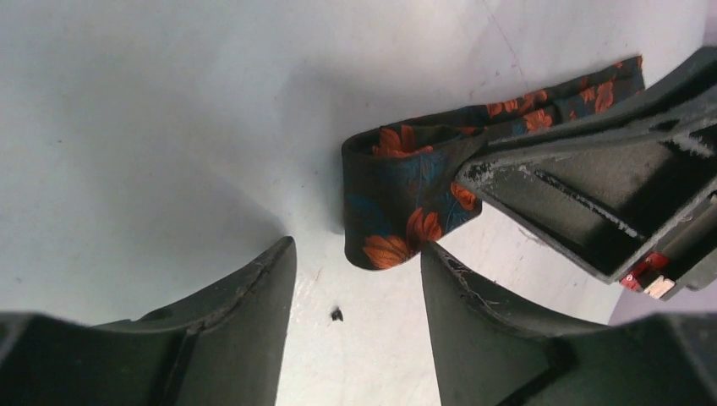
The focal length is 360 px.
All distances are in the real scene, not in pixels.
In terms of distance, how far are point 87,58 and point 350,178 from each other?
0.088 metres

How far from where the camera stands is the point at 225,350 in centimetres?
7.3

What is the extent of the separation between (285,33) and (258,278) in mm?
84

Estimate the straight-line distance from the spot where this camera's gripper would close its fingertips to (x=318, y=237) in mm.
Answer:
21

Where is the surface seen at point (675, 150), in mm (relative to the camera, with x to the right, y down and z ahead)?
(122, -21, 140)

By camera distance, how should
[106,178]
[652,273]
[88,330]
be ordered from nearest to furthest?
1. [88,330]
2. [106,178]
3. [652,273]

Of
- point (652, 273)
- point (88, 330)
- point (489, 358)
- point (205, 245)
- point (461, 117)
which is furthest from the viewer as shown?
point (461, 117)

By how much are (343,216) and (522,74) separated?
6.45 inches

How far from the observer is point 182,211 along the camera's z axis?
0.120m

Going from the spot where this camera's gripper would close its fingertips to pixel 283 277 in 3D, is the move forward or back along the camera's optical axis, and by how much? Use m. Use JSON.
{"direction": "back", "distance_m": 0.023}

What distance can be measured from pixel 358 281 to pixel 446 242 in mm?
75

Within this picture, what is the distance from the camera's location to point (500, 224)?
281 mm

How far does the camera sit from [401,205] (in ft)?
0.461

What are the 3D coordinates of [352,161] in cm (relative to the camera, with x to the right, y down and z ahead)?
(-0.3, -1.6, 13.8)

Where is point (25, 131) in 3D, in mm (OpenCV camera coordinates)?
(-83, -18, 89)

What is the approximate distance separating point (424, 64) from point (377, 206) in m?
0.081

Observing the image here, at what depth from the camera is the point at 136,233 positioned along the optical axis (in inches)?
4.43

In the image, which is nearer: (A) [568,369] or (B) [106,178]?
(A) [568,369]

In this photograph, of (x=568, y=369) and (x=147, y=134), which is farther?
(x=147, y=134)

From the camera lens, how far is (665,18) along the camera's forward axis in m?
0.410

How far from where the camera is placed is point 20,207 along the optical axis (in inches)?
3.65

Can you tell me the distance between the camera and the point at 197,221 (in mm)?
124

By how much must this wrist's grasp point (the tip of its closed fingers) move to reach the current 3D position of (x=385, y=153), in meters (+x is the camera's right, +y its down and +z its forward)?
(0.013, -0.038, -0.001)

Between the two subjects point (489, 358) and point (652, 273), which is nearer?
point (489, 358)

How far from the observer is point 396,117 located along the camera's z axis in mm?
174

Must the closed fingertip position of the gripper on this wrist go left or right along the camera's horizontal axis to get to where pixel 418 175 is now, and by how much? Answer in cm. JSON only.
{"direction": "right", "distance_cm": 2.5}

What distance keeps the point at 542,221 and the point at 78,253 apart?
6.94 inches
